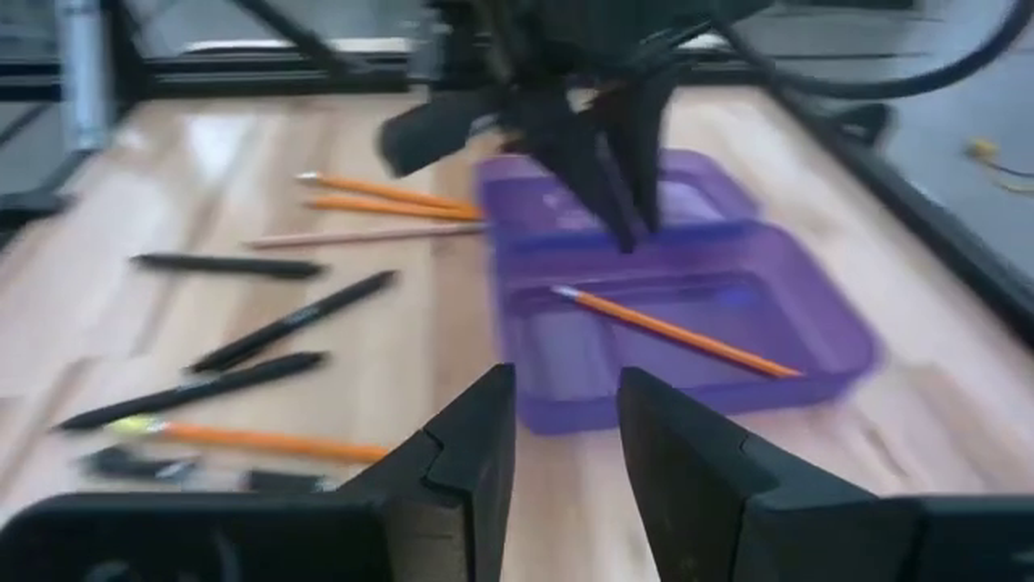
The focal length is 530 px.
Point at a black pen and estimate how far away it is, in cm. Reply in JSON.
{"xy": [243, 348], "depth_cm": 32.8}
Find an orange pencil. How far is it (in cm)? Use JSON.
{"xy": [328, 202], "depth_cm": 44.5}
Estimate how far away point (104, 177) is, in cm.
47.1
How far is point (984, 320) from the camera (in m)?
0.371
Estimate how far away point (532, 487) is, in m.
0.275
